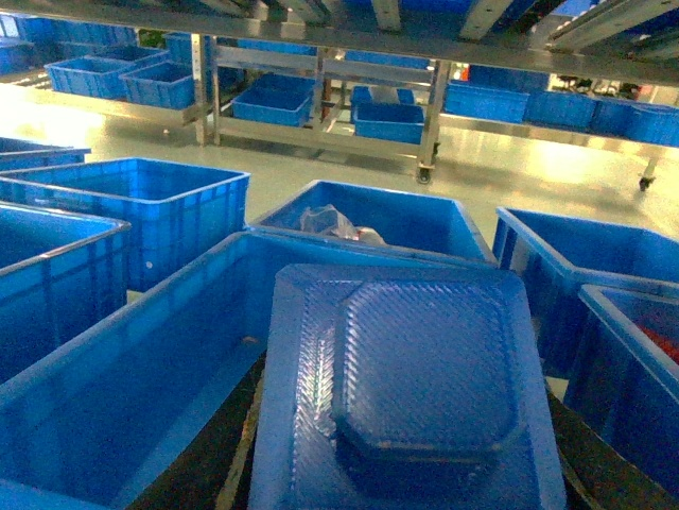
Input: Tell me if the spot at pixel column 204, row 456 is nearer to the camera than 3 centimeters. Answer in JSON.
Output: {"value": false}
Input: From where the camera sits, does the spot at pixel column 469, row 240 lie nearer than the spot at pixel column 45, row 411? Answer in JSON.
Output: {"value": false}
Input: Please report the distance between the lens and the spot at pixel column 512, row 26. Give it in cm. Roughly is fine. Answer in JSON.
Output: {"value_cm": 79}
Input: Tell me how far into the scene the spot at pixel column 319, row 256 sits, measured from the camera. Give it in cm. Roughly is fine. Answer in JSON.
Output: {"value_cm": 57}
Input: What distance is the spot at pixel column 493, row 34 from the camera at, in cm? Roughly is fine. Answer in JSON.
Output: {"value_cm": 79}
